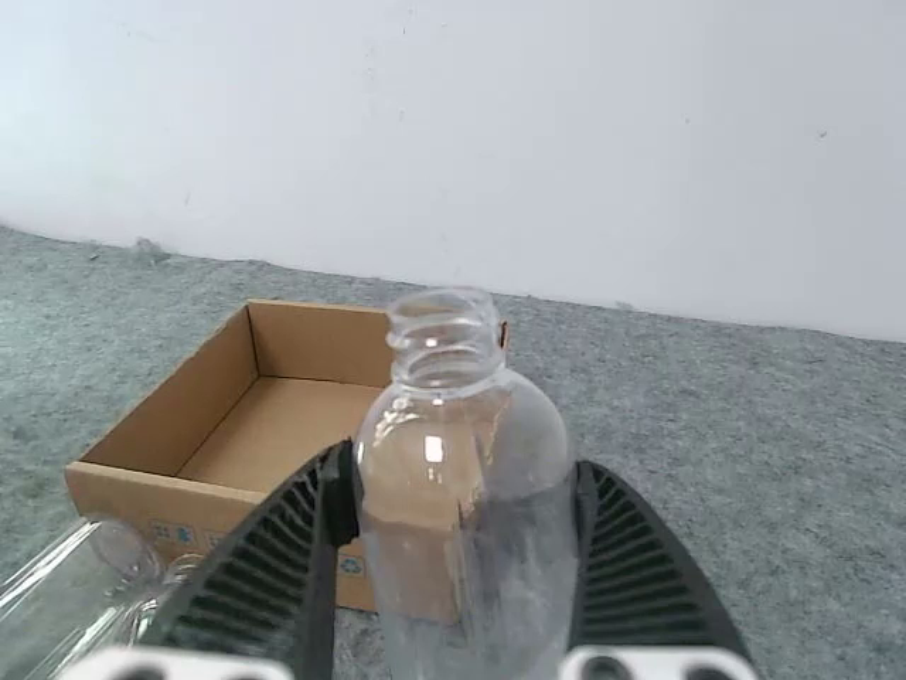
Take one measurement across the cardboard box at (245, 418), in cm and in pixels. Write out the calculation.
True size ≈ 15.1 cm
Opposite edges: (131, 523), (365, 309)
Apparent size = √((365 − 131)² + (523 − 309)²) = 317 px
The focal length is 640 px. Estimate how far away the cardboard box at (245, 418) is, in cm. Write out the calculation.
Distance from the camera = focal length × true size ÷ apparent size = 640 × 15.1 ÷ 317 = 30.5 cm
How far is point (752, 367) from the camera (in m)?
0.37
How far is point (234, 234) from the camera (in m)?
0.52
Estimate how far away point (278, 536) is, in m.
0.10
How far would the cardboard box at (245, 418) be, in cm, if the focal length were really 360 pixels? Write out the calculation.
Distance from the camera = focal length × true size ÷ apparent size = 360 × 15.1 ÷ 317 = 17.1 cm
